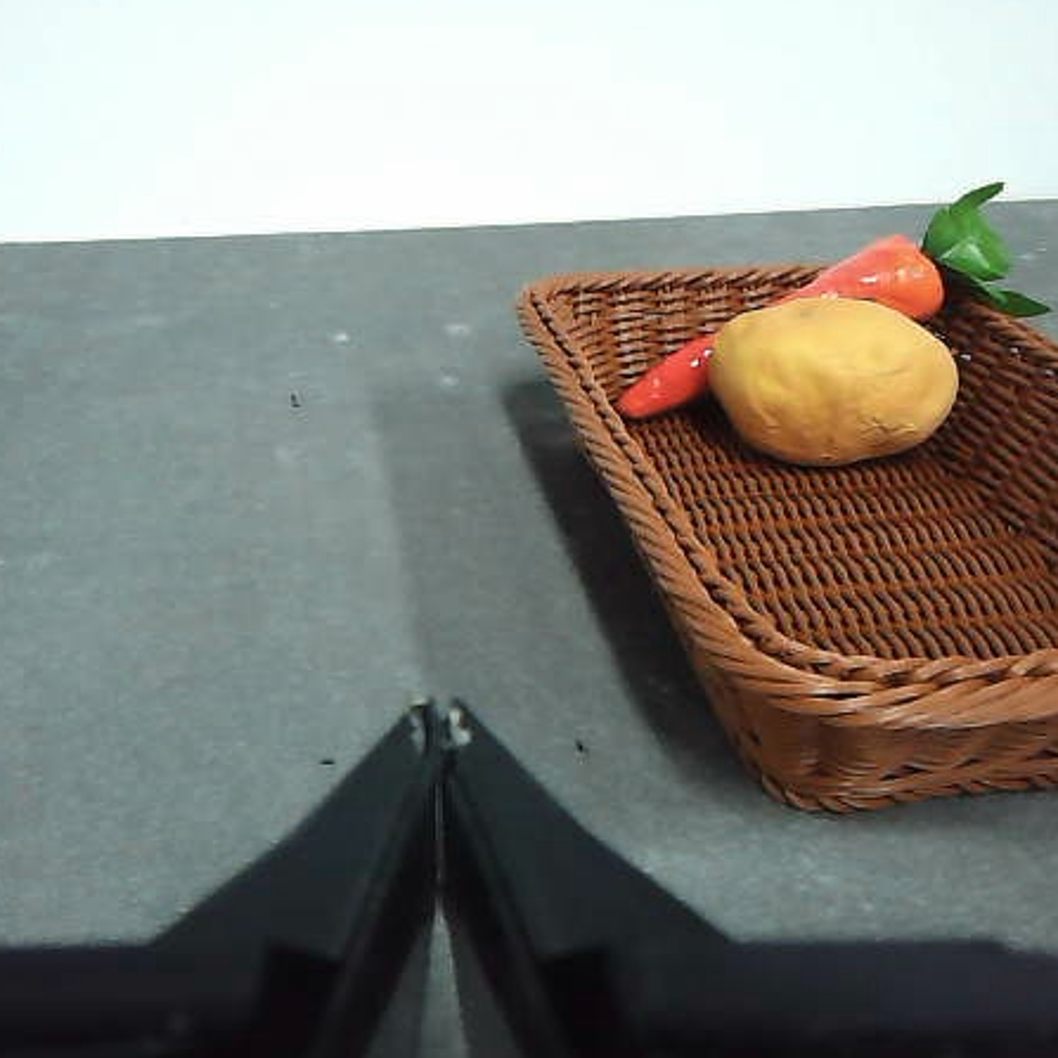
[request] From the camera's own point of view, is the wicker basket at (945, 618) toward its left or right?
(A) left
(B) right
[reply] B
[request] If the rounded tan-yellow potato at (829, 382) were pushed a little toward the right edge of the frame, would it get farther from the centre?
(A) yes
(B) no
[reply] A
